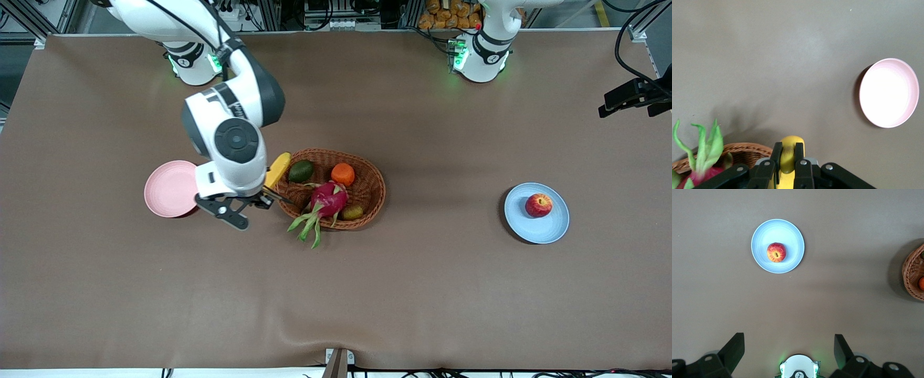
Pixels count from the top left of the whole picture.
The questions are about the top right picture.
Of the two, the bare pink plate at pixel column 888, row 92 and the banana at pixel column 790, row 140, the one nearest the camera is the banana.
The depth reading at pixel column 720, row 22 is 0.350 m.
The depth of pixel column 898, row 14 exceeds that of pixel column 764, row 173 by 0.345 m.
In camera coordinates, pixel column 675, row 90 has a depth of 0.337 m.
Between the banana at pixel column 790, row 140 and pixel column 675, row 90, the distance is 0.322 m.
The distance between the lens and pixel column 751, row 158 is 0.364 m.
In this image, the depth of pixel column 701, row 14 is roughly 0.341 m.
